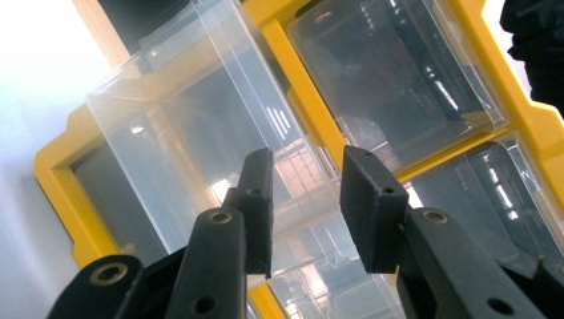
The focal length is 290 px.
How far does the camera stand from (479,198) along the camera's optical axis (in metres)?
0.17

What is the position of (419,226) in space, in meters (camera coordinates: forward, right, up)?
(0.066, 0.032, -0.016)

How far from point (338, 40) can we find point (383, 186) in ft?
0.42

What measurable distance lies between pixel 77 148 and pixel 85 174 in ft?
0.09

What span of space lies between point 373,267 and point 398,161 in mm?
111

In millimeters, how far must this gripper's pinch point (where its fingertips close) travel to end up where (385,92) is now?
95

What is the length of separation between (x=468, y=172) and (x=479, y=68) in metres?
0.06

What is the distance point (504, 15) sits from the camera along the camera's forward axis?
121.8cm

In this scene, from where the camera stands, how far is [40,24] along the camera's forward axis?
0.982 ft

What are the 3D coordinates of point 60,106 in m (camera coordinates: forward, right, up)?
(0.273, -0.210, 0.050)

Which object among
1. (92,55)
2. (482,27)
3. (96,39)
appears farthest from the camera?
(96,39)

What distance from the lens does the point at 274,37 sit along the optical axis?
173 millimetres

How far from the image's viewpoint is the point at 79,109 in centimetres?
19.7

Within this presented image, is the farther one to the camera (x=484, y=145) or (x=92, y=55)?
(x=92, y=55)

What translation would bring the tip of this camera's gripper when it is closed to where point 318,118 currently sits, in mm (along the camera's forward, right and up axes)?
(61, 13, 31)

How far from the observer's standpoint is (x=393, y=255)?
79mm

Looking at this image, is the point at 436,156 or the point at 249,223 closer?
the point at 249,223

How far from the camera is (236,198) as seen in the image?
7.9 cm

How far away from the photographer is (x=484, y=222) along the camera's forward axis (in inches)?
6.91

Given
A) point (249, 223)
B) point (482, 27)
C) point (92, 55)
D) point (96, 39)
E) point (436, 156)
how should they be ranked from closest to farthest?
point (249, 223)
point (482, 27)
point (436, 156)
point (92, 55)
point (96, 39)

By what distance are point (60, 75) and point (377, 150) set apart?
315 millimetres

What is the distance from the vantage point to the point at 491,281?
0.05 metres

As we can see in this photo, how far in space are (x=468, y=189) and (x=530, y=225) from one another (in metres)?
0.04

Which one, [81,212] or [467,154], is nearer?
[467,154]

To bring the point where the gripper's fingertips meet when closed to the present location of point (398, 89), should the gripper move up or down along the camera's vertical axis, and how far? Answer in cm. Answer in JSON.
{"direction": "up", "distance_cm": 4.8}

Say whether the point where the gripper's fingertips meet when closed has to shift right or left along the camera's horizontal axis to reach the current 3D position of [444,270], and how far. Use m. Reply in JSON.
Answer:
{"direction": "right", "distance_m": 0.022}

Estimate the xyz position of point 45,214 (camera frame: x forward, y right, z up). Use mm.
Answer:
(215, -177, -42)
